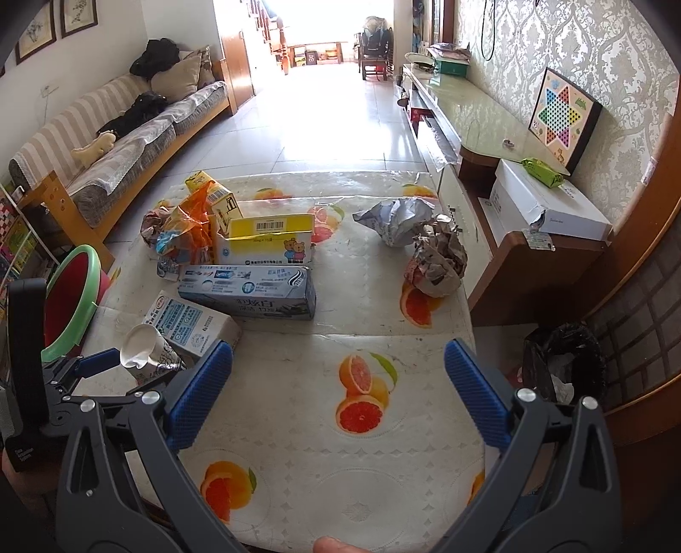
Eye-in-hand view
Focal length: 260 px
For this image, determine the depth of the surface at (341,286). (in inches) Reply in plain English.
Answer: The z-distance from the camera to the surface at (341,286) is 11.7 in.
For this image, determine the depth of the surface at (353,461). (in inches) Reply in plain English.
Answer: The z-distance from the camera to the surface at (353,461) is 7.1 in.
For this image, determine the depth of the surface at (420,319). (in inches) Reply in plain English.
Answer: The z-distance from the camera to the surface at (420,319) is 10.4 in.
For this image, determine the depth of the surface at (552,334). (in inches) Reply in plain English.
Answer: The z-distance from the camera to the surface at (552,334) is 16.1 in.
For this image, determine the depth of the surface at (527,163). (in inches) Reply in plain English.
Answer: The z-distance from the camera to the surface at (527,163) is 20.1 in.
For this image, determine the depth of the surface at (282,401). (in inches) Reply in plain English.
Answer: The z-distance from the camera to the surface at (282,401) is 8.6 in.
